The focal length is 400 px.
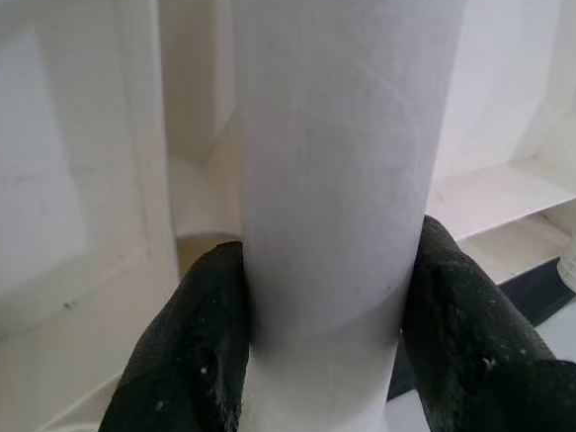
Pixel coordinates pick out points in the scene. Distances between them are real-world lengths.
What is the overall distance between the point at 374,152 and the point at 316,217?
0.046 feet

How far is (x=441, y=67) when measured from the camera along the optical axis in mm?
61

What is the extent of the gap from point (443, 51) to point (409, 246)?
0.03 meters

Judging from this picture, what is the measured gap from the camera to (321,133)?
6.0 centimetres

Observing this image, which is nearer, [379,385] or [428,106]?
[428,106]

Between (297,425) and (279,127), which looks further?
(297,425)

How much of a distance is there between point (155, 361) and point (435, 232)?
0.187 feet

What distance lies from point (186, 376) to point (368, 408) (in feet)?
0.16

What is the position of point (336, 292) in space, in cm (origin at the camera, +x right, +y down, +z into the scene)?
(0.9, 1.3, 7.1)

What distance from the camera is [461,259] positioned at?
7.3cm

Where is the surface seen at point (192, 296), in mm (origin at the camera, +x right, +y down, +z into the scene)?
(-17, 14, 71)

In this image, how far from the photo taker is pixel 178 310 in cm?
6.9

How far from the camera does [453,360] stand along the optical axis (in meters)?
0.06

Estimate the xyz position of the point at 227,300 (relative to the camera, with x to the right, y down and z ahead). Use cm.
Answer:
(-1.1, 1.5, 7.2)

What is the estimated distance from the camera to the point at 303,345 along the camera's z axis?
8.0 cm

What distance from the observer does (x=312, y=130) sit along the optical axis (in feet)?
0.20

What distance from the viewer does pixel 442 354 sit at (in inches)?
2.64

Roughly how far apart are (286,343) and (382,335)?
0.77 inches

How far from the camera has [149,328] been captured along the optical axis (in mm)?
70
